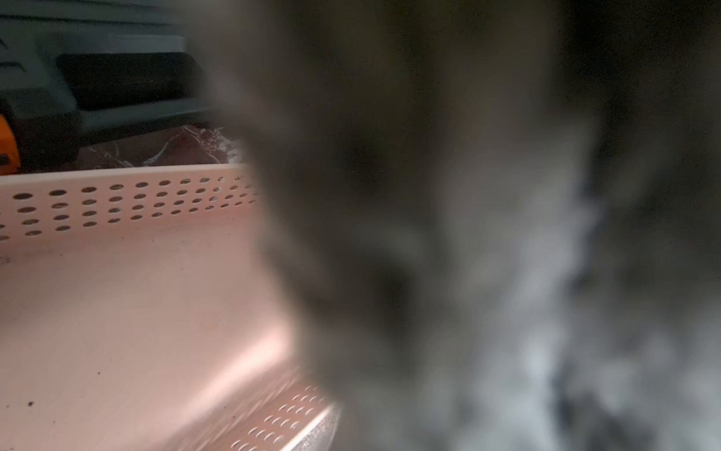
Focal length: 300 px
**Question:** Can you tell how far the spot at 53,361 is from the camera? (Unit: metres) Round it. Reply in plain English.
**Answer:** Around 0.22 meters.

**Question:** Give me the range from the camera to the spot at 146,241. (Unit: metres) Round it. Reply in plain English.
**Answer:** About 0.28 meters.

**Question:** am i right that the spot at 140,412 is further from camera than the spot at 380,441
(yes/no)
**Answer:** yes

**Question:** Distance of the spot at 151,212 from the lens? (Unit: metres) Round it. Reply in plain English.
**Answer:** I'd estimate 0.27 meters.

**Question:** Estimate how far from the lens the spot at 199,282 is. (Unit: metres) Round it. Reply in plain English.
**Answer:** It's roughly 0.29 meters from the lens.

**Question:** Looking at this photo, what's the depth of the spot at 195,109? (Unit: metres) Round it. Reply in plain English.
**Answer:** 0.31 meters, roughly.

